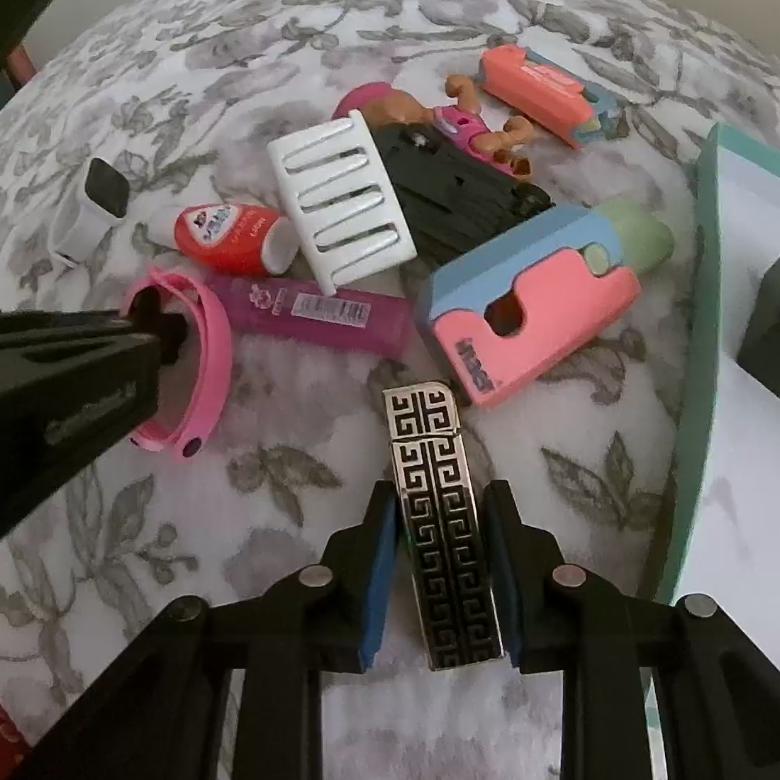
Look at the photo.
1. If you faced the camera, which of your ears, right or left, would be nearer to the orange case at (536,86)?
left
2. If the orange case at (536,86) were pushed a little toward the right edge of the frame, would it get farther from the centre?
yes
